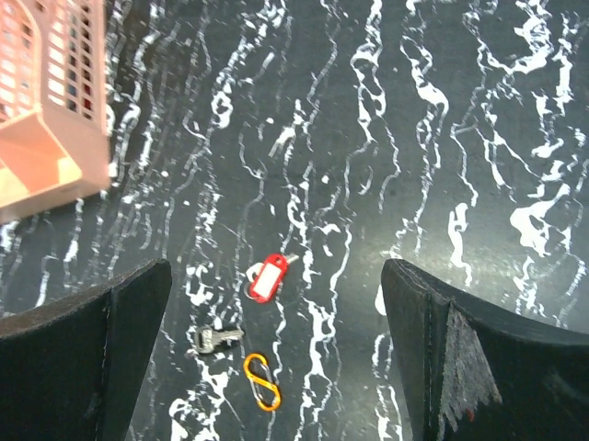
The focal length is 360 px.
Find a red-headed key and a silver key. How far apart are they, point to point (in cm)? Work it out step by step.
Red-headed key: at (264, 285), depth ≈ 33.9 cm
Silver key: at (207, 339), depth ≈ 35.0 cm
Difference across the image ≈ 7.9 cm
Depth difference = 35.0 - 33.9 = 1.1 cm
Distance = √(difference across the image² + depth difference²) = √(7.9² + 1.1²) = 8.0 cm
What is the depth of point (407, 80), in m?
0.33
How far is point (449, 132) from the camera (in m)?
0.31
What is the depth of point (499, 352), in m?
0.07
